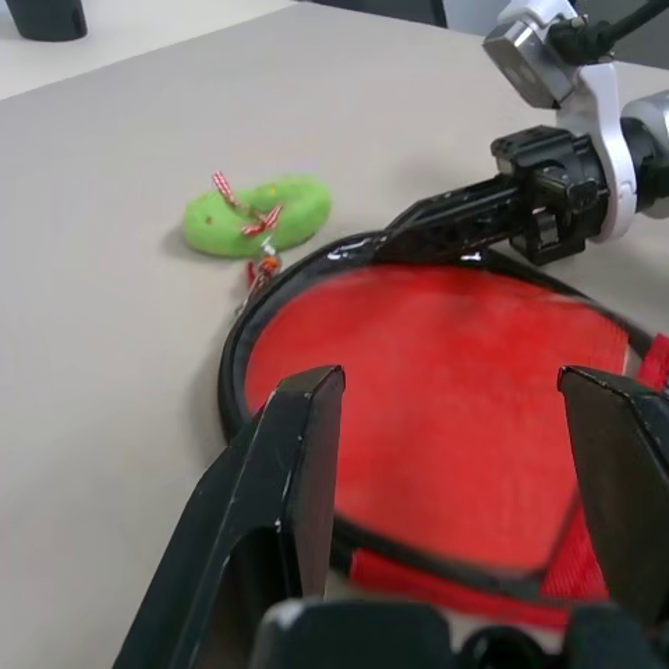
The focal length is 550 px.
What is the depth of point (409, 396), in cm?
21.4
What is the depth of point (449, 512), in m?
0.174
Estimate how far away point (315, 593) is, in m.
0.071
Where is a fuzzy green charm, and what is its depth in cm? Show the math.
Pixel: (215, 223)
Edge pixels: (184, 233), (330, 205)
Span in pixels = sqrt((330 - 184)^2 + (233 - 205)^2) = 149 px
Physical span: about 8.1 cm
Distance = focal length * physical span / span in pixels = 550 * 8.1 / 149 = 29.9 cm
